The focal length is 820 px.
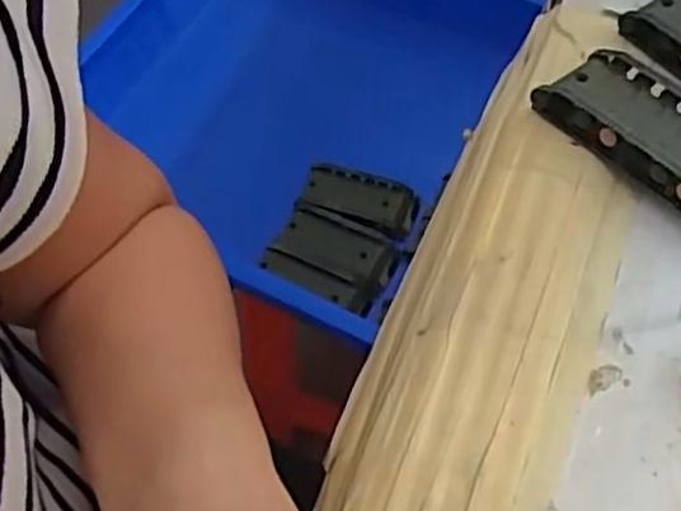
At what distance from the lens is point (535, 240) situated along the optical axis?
31.1 cm

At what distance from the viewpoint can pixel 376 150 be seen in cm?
88.9

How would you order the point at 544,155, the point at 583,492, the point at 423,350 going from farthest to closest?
the point at 544,155, the point at 423,350, the point at 583,492

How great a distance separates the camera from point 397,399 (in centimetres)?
28.9

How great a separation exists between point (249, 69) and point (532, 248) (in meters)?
0.628

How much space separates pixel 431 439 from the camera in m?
0.278

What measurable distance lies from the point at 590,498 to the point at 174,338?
0.155 meters

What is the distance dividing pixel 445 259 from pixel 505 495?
0.095 m

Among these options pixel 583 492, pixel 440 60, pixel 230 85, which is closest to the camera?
pixel 583 492

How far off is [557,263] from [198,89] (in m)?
0.666

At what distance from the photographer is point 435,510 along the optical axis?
0.263 meters

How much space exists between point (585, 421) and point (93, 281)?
0.633ft

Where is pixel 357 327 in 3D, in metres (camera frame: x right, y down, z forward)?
(0.012, 0.050, 0.567)

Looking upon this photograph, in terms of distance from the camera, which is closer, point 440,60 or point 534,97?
point 534,97

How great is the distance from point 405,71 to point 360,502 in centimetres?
62.5

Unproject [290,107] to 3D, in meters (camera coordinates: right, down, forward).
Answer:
(-0.053, -0.159, 0.892)

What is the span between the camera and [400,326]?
0.309 metres

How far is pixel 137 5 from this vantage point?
0.756 meters

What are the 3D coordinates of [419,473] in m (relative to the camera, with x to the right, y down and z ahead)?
(0.027, 0.073, 0.270)

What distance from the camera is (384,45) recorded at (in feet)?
2.696

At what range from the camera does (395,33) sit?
0.808 metres

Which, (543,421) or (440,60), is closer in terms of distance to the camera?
(543,421)

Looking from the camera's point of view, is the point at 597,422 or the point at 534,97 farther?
the point at 534,97
